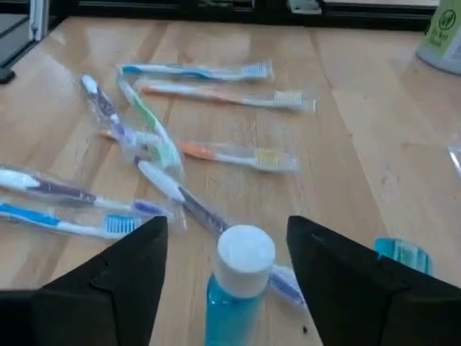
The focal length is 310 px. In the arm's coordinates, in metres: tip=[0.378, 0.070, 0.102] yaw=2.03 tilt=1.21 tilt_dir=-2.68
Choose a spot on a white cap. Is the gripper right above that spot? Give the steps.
White cap: pixel (246, 252)
Spot straight below the gripper: (225, 250)
Gap right in the picture ≈ 0.009 m
Gap up in the picture ≈ -0.001 m
Picture right, in the arm's axes = (cos(yaw), sin(yaw)) = (cos(2.03), sin(2.03)) = (-0.443, 0.896)
Picture up, in the arm's axes = (-sin(yaw), cos(yaw)) = (-0.896, -0.443)
Move = gap right × picture right + gap up × picture up = 0.009 × (-0.443, 0.896) + (-0.001) × (-0.896, -0.443) = (-0.003, 0.009) m
New position = tip + move = (0.378, 0.070) + (-0.003, 0.009) = (0.375, 0.079) m
Length of the move = √((-0.003)² + 0.009²) = 0.009 m
Lined up (within 0.02 m)? 0.009 < 0.02, so yes
